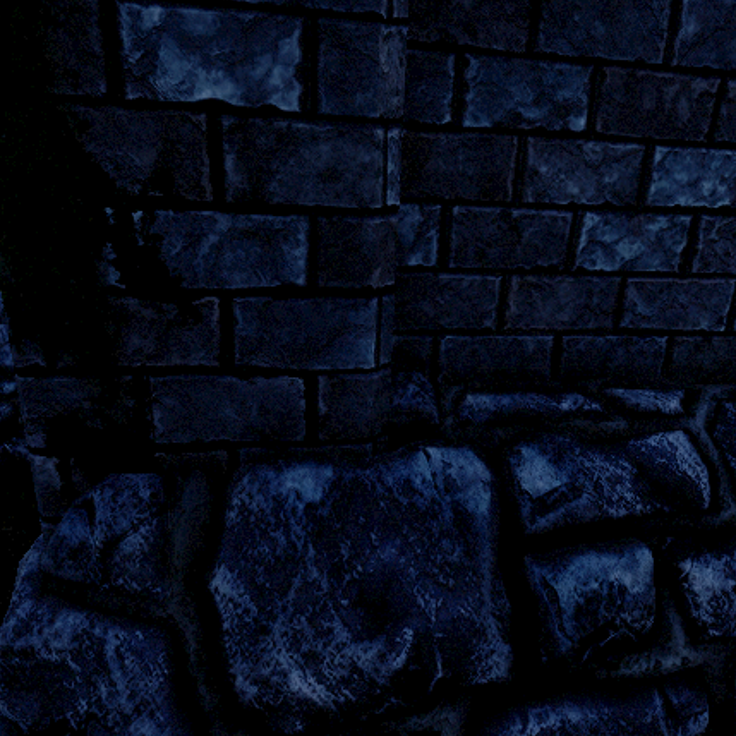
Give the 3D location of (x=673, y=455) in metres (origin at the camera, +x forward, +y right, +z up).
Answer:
(1.50, 0.86, -0.24)

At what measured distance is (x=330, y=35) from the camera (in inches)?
40.4

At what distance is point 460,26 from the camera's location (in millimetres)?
1283

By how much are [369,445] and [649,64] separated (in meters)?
1.24

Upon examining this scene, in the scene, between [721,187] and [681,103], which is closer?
[681,103]

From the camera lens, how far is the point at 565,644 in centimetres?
127

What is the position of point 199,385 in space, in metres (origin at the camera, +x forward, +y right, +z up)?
(1.28, -0.38, -0.03)

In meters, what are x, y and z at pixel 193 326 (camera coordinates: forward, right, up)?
(1.23, -0.38, 0.10)

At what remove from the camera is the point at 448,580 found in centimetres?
126

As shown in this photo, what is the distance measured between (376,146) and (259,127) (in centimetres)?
24

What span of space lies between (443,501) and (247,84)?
1005 millimetres

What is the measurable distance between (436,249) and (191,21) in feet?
2.58

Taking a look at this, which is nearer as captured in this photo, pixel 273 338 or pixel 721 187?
pixel 273 338

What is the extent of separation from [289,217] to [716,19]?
49.1 inches

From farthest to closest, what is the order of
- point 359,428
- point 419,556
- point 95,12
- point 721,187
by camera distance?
point 721,187 > point 359,428 > point 419,556 > point 95,12

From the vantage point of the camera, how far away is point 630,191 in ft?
4.83

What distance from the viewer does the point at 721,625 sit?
1.36 metres

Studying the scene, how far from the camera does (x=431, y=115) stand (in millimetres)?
1360

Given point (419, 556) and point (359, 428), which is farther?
point (359, 428)

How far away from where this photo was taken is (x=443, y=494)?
1.34 metres

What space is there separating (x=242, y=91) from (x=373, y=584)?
106 centimetres

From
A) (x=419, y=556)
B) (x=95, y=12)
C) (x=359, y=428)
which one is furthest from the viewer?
(x=359, y=428)

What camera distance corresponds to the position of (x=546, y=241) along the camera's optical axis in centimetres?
151
